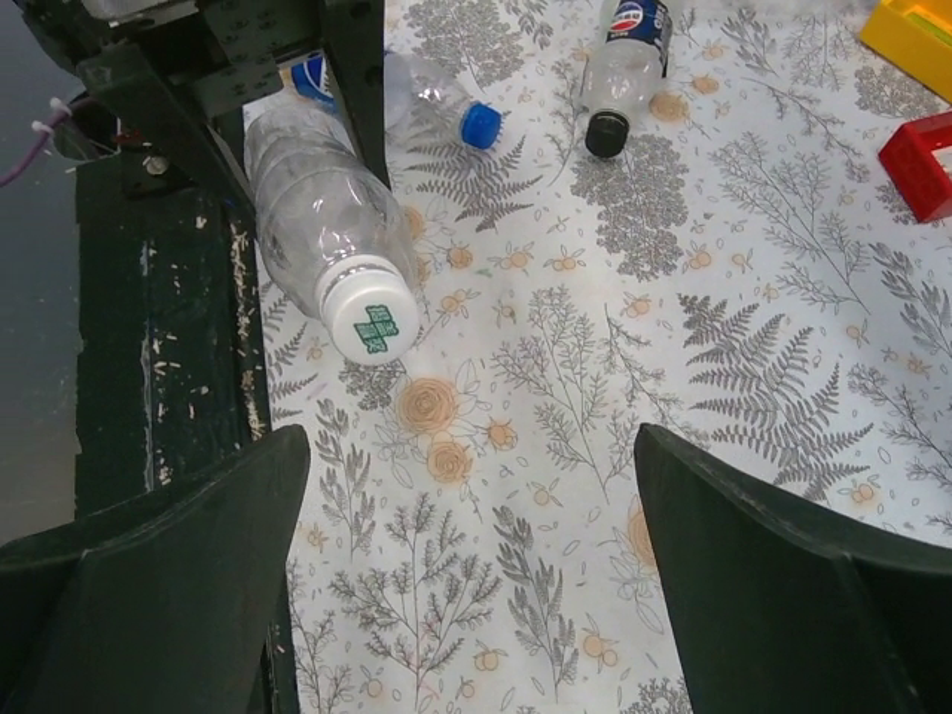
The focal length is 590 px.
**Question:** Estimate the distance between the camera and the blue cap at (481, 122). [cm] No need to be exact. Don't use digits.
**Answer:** forty-three centimetres

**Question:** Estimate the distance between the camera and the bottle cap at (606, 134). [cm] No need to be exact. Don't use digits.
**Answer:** forty-two centimetres

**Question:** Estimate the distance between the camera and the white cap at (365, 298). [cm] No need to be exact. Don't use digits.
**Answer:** eighteen centimetres

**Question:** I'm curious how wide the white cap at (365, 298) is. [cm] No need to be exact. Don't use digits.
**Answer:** three centimetres

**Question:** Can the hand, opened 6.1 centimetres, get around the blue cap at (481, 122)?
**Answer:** yep

